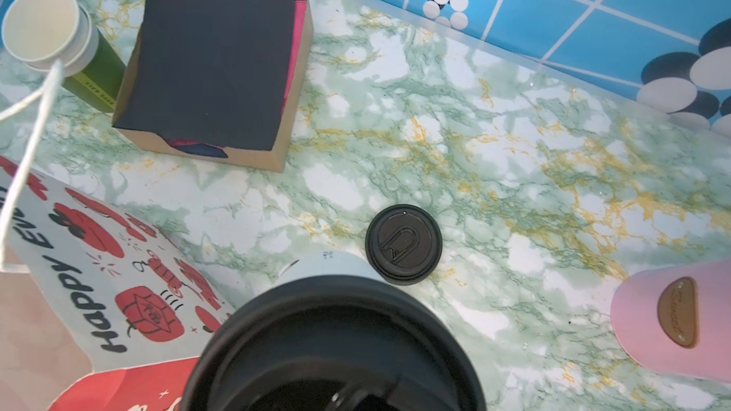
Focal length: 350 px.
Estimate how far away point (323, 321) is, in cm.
8.7
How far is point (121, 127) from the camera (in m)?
0.419
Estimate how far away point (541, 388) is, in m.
0.386
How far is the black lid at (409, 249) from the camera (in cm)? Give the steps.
Physical span ≈ 8.5 cm
Edge pixels: (376, 216), (431, 271)
Apparent span = √((431 - 376)² + (271 - 216)²) = 78 px
Depth = focal length × physical span / apparent span = 350 × 8.5 / 78 = 38.1 cm
